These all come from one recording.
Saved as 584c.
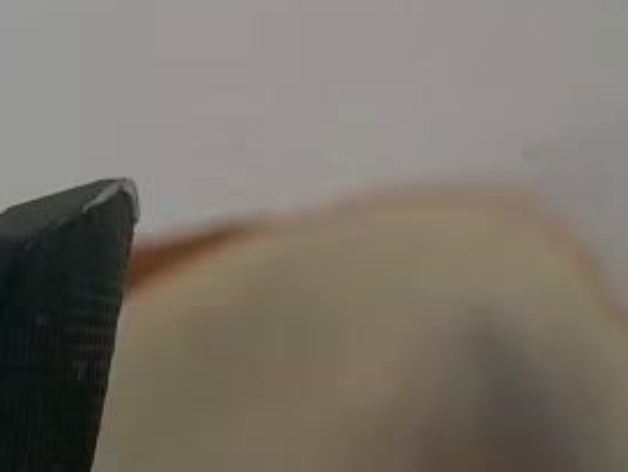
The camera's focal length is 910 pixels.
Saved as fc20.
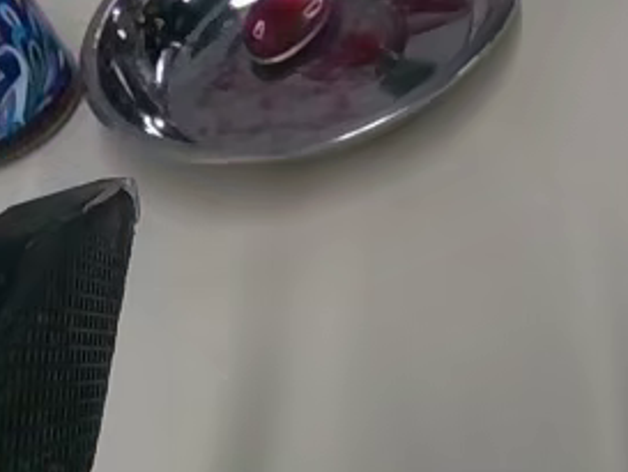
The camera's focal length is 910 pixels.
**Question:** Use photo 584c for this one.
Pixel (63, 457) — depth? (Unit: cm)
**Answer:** Its depth is about 8.3 centimeters.

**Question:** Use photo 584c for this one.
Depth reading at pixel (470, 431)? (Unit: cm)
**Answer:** Estimated at 15.4 centimeters.

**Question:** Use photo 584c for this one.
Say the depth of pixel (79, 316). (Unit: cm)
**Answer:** It's roughly 8.7 centimeters from the lens.

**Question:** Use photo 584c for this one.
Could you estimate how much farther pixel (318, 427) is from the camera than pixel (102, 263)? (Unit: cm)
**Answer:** Something like 5.5 centimeters.

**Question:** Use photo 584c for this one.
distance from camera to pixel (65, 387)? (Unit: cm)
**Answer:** It's 8.3 centimeters away.

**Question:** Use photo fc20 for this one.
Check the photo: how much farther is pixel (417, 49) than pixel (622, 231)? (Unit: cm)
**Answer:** 5.1 centimeters, approximately.

